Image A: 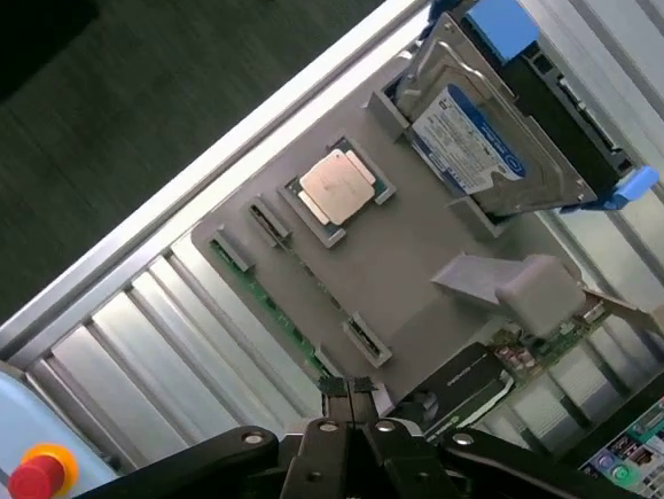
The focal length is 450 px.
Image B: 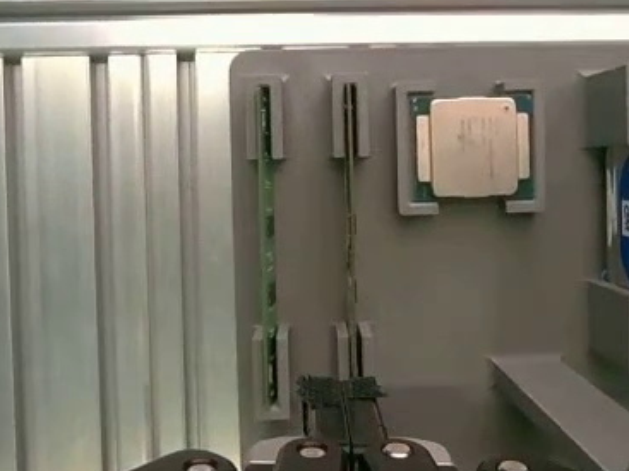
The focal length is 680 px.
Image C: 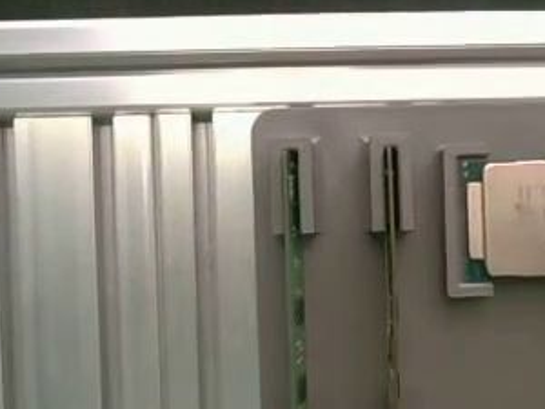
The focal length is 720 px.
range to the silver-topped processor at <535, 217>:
26 cm.
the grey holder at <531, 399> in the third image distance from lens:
27 cm.
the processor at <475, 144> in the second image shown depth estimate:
29 cm.
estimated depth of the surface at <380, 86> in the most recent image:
29 cm.
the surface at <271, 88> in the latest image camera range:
29 cm.
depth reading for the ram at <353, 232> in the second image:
30 cm.
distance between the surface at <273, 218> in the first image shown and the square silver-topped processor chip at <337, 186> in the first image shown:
5 cm.
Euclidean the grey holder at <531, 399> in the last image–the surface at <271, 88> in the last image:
16 cm.
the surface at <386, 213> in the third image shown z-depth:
26 cm.
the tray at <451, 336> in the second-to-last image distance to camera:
31 cm.
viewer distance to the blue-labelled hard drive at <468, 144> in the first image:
25 cm.
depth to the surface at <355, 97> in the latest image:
29 cm.
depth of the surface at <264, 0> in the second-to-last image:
30 cm.
